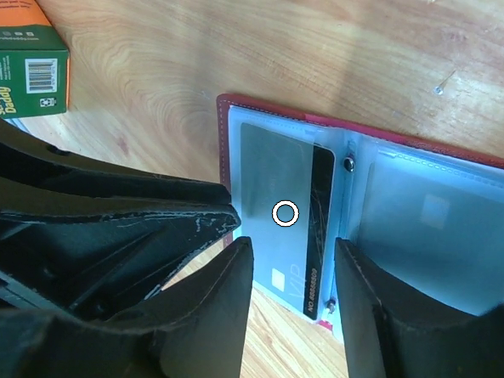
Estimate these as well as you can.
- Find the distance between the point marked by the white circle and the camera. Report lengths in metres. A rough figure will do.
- 0.17 meters
